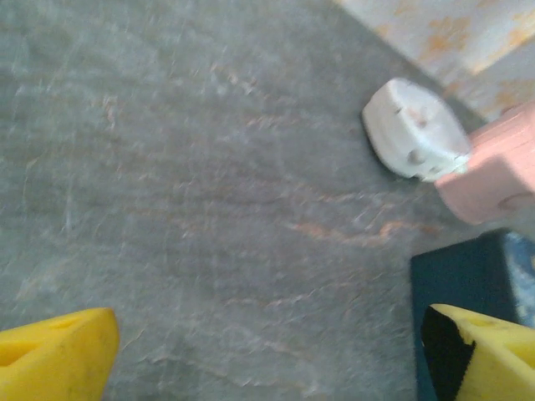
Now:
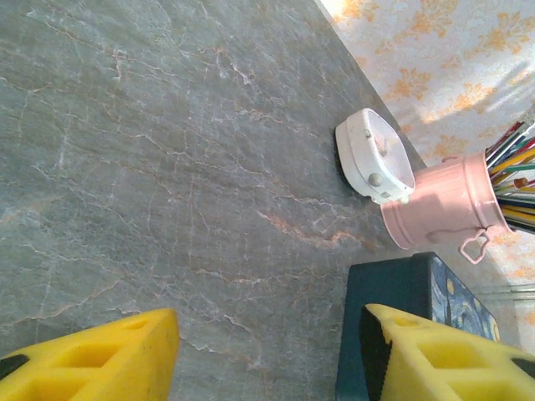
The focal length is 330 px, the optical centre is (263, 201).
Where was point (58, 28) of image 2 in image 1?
[47, 96]
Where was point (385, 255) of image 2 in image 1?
[452, 236]
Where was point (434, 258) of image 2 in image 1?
[508, 235]
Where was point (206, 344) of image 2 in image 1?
[250, 378]
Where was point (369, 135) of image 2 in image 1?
[398, 110]
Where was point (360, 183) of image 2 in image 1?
[402, 164]
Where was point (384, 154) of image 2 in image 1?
[423, 125]
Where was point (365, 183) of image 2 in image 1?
[407, 162]
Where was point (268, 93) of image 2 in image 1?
[276, 94]
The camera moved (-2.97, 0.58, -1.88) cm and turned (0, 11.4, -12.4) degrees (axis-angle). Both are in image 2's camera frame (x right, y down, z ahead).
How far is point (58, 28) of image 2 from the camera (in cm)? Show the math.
In image 1: (47, 96)
Lens distortion: small
With the camera's turn undone = (47, 96) rotated by (0, -11.4, 12.4) degrees = (-27, 20)
Parallax in x = -27 - 58 = -85 px
Pixels from centre = -27 - 263 = -290 px
Depth = (focal length * move right - pixels from centre * move ahead) / parallax = (330 * (-2.97) - (-290) * (-1.88)) / (-85) = (-980.1 - 545.2) / (-85) = -1525.3 / (-85) = 17.9 cm
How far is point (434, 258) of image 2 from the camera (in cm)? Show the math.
In image 1: (508, 235)
Lens distortion: small
With the camera's turn undone = (508, 235) rotated by (0, -11.4, 12.4) degrees = (408, 271)
Parallax in x = 408 - 434 = -26 px
Pixels from centre = 408 - 263 = 145 px
Depth = (focal length * move right - pixels from centre * move ahead) / parallax = (330 * (-2.97) - 145 * (-1.88)) / (-26) = (-980.1 - (-272.6)) / (-26) = -707.5 / (-26) = 27.2 cm
